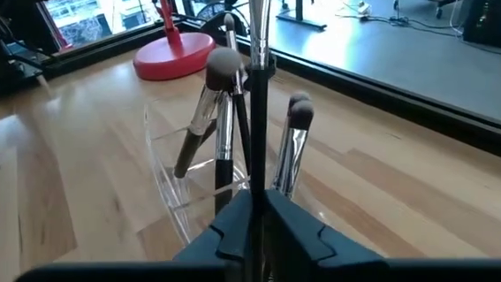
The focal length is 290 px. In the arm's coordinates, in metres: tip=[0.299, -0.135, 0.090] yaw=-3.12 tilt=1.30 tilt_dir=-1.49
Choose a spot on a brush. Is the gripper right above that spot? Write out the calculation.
Brush: pixel (256, 89)
Spot straight below the gripper: (261, 199)
Offset right in the picture ≈ 0.005 m
Offset up in the picture ≈ 0.010 m
Picture right, in the arm's axes = (cos(yaw), sin(yaw)) = (cos(-3.12), sin(-3.12)) = (-1.000, -0.022)
Picture up, in the arm's axes = (-sin(yaw), cos(yaw)) = (0.022, -1.000)
Move = offset right × picture right + offset up × picture up = 0.005 × (-1.000, -0.022) + 0.010 × (0.022, -1.000) = (-0.005, -0.010) m
Goal = tip + move = (0.299, -0.135) + (-0.005, -0.010) = (0.294, -0.145) m
Distance to move = √((-0.005)² + (-0.010)²) = 0.011 m
Lined up (within 0.02 m)? 0.011 < 0.02, so yes
